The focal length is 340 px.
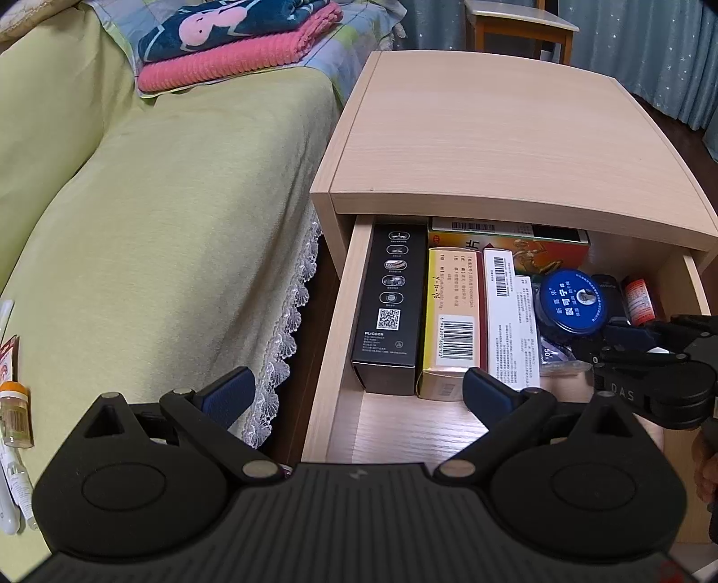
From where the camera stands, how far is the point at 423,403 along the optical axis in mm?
279

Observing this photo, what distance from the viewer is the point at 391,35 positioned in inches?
46.84

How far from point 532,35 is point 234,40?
3.453 feet

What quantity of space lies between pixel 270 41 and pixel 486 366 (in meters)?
0.789

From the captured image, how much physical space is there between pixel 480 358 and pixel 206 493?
8.03 inches

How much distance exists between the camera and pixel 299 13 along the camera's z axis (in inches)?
23.51

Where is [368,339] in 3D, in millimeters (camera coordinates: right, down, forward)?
(1, 30, 233)

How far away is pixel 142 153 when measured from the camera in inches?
19.08

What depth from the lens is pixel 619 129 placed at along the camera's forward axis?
0.869ft

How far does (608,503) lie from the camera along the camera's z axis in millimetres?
41

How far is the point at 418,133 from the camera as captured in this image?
0.912 feet

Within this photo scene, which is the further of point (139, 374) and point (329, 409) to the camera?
point (139, 374)

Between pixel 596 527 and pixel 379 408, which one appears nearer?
pixel 596 527

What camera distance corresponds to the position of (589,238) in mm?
244

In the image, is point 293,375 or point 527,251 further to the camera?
point 293,375

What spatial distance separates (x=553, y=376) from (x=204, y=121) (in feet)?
2.081

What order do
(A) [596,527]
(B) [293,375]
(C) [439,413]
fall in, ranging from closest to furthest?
(A) [596,527], (C) [439,413], (B) [293,375]

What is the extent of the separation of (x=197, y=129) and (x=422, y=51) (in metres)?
0.389

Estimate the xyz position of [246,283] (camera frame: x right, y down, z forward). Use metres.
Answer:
(-0.152, -0.016, 0.413)

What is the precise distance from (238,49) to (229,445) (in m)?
0.857

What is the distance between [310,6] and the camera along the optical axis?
631 mm

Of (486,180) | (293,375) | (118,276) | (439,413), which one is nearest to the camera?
(486,180)

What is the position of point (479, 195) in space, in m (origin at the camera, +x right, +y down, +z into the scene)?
(0.082, -0.073, 0.229)
